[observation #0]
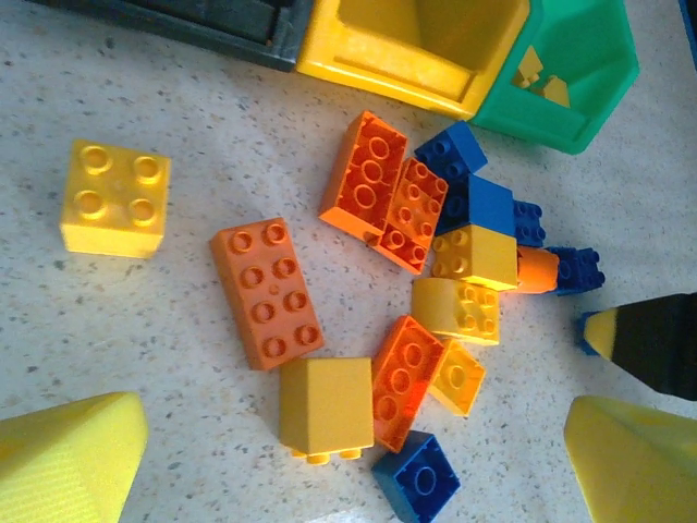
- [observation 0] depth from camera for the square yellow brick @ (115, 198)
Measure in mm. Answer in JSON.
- {"result_mm": 145}
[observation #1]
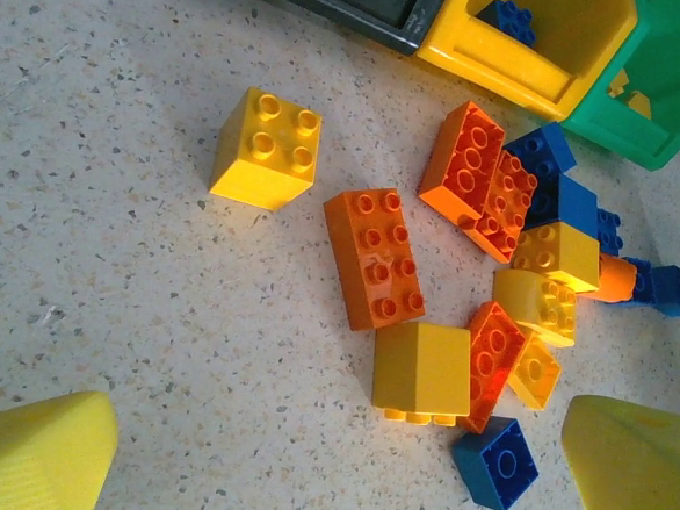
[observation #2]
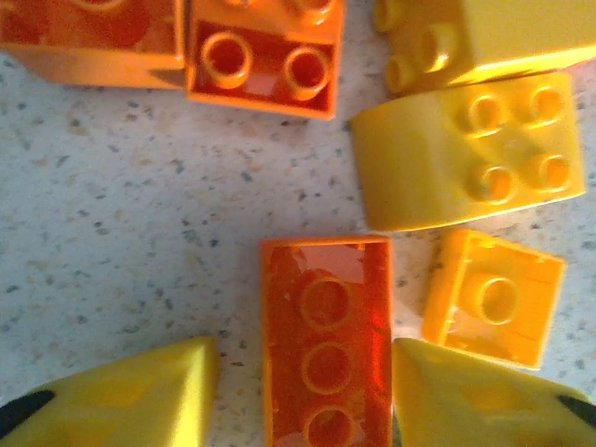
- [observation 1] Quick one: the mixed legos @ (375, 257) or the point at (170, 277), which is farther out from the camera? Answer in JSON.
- {"result": "mixed legos @ (375, 257)"}
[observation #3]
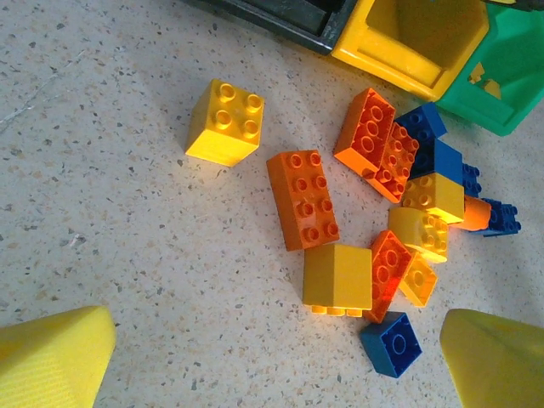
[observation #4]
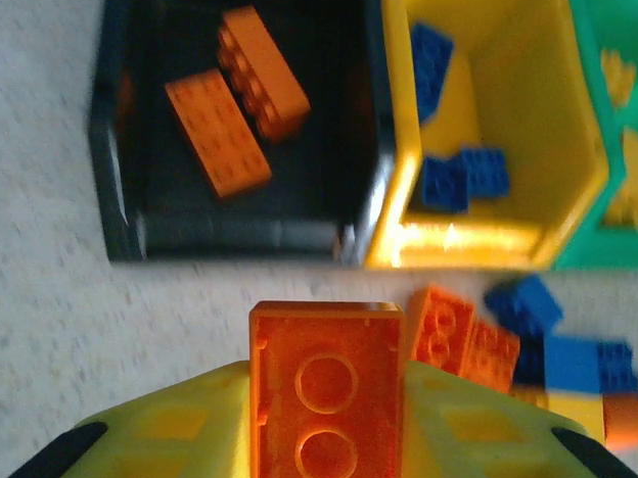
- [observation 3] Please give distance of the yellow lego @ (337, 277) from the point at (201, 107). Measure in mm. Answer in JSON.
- {"result_mm": 128}
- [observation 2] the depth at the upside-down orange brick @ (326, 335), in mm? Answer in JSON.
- {"result_mm": 89}
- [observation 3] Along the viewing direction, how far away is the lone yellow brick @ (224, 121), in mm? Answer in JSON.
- {"result_mm": 173}
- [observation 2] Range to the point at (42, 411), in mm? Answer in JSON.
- {"result_mm": 58}
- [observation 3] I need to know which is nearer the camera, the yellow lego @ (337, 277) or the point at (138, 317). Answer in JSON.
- {"result": "point at (138, 317)"}
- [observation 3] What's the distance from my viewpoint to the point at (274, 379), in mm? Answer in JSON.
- {"result_mm": 199}
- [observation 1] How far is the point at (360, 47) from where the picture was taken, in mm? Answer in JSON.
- {"result_mm": 255}
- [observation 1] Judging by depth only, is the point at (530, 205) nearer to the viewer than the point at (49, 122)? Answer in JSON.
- {"result": false}
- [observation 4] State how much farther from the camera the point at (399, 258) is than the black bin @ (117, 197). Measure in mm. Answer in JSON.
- {"result_mm": 51}
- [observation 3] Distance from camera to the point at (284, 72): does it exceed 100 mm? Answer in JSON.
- {"result": true}
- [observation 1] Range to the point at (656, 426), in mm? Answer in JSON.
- {"result_mm": 75}
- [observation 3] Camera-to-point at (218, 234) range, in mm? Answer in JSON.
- {"result_mm": 201}
